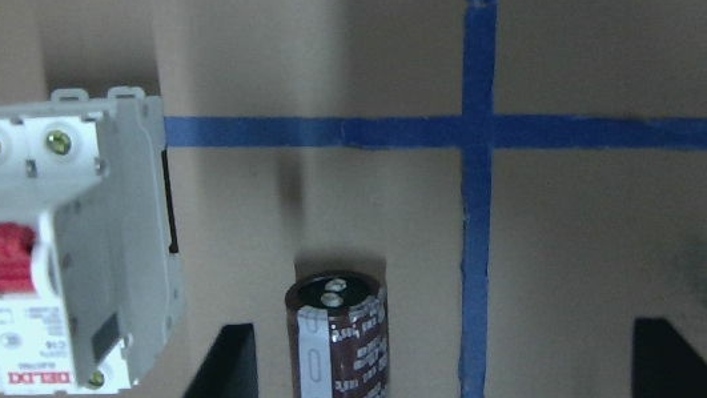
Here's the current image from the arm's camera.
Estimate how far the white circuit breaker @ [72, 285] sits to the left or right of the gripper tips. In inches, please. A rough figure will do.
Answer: left by 3
